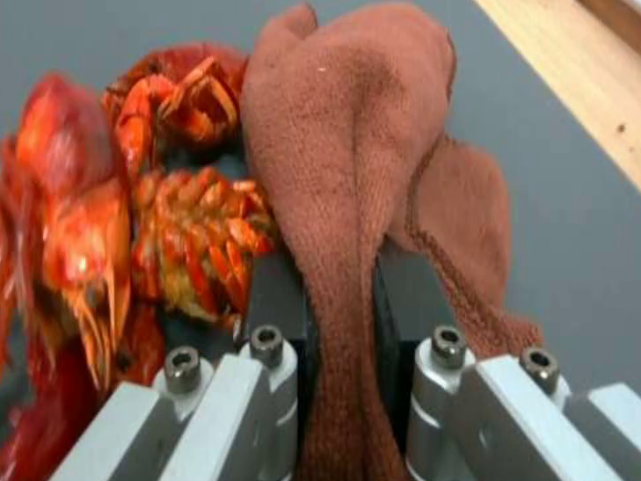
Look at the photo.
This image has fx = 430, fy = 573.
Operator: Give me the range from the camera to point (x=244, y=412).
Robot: 2.8 inches from the camera.
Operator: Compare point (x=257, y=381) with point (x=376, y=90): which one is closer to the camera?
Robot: That's point (x=257, y=381).
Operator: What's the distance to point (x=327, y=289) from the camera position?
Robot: It's about 4.2 inches away.
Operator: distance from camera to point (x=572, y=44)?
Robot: Roughly 15.3 inches.
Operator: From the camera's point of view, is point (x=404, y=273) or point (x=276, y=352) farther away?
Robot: Looks like point (x=404, y=273).
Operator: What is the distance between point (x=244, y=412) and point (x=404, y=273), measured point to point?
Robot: Somewhere around 2.1 inches.
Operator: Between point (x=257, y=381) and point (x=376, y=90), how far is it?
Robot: Approximately 3.3 inches.
